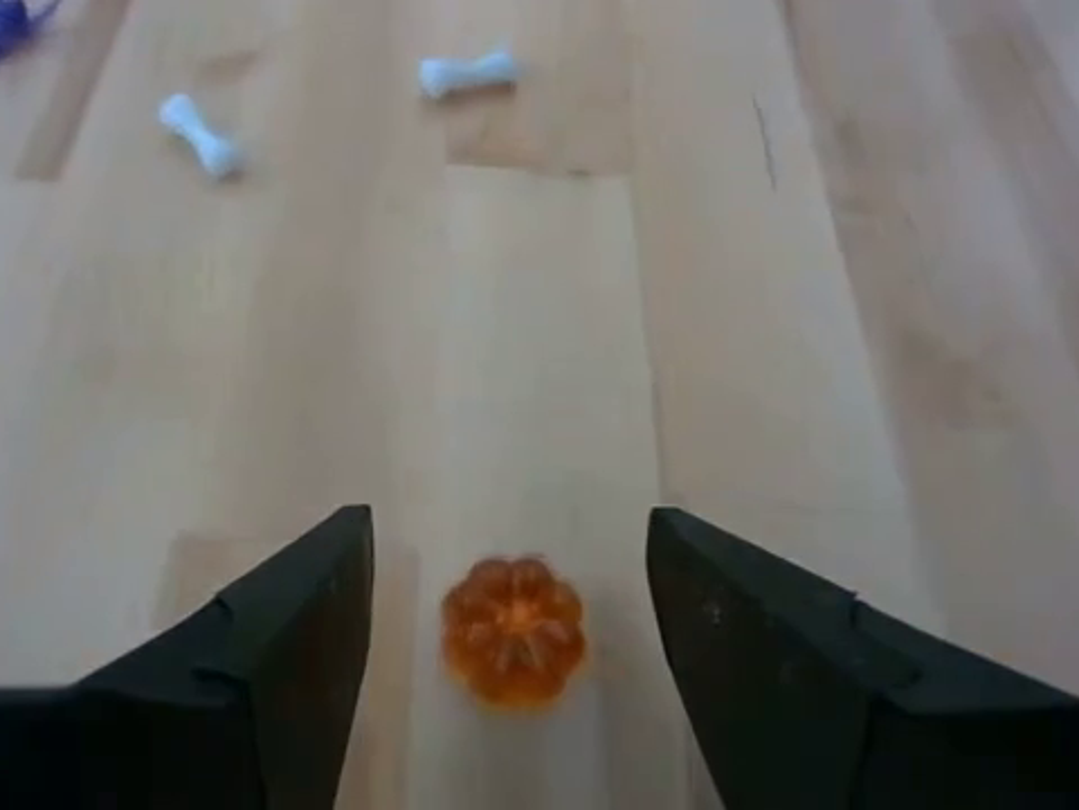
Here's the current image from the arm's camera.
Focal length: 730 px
The side of the image the white bone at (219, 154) must move toward to reach the small orange pumpkin trinket is the right.
Vertical direction in the photo, the white bone to the small orange pumpkin trinket: down.
